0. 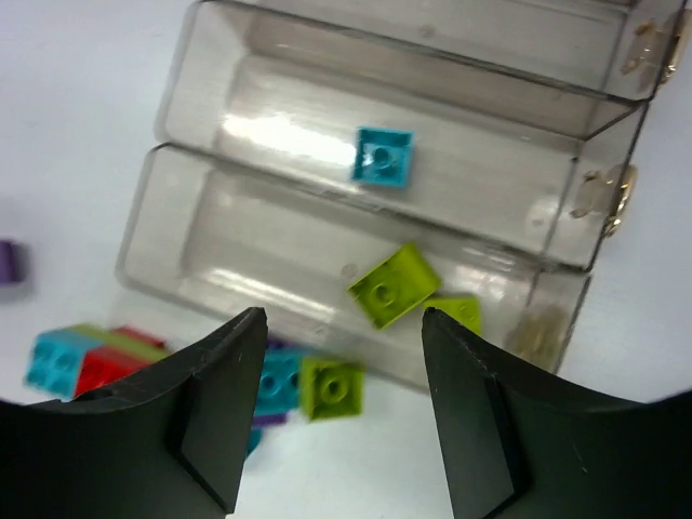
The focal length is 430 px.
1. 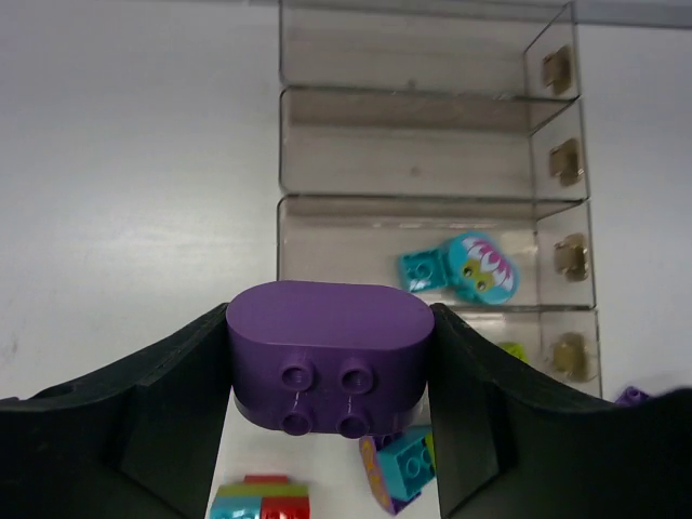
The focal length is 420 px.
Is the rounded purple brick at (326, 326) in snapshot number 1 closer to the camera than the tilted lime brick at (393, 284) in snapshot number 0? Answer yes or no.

Yes

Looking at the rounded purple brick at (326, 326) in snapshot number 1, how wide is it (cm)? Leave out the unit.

5.4

